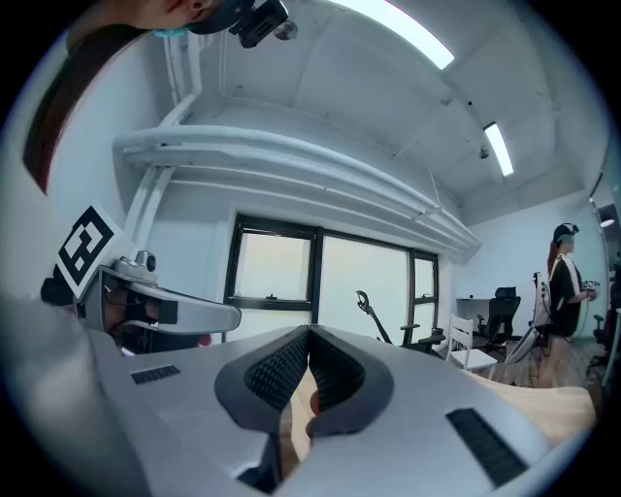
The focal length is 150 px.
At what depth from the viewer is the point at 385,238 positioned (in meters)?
1.893

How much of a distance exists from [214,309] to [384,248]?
7.537 ft

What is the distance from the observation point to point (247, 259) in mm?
1426

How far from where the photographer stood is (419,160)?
2052mm

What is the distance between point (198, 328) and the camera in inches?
4.17

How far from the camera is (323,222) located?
60.94 inches

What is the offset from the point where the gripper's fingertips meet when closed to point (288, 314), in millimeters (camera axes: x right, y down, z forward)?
(-240, 625, 1357)

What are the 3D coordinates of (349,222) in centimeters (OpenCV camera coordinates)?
(40.9, -29.4, 154.0)

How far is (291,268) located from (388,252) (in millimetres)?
1506

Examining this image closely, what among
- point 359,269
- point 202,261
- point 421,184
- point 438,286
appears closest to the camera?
point 202,261

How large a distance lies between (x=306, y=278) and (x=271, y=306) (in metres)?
0.482

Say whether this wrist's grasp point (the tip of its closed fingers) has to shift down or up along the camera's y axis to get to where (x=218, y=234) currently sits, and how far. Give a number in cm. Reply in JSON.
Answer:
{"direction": "up", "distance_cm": 18.0}

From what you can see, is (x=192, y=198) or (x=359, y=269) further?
(x=359, y=269)

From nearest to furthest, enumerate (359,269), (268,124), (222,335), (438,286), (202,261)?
(202,261) < (222,335) < (268,124) < (359,269) < (438,286)

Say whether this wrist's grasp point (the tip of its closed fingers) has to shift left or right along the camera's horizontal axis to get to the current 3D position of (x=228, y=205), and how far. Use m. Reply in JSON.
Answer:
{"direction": "left", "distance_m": 0.723}

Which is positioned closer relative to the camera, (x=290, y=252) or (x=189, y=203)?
(x=189, y=203)

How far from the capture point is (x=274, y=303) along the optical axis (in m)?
1.412

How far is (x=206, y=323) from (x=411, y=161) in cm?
323.4

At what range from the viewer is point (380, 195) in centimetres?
132.6

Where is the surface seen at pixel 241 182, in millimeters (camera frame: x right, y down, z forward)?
(-660, -624, 1216)

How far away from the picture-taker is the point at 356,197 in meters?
1.434

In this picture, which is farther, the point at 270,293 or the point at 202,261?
the point at 270,293

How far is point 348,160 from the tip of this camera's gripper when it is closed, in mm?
1165

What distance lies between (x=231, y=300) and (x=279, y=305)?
48.2cm

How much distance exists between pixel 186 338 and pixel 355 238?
1902 millimetres

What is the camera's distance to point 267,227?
149.5 cm

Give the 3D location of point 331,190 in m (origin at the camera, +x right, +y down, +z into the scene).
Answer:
(0.186, -0.569, 1.341)
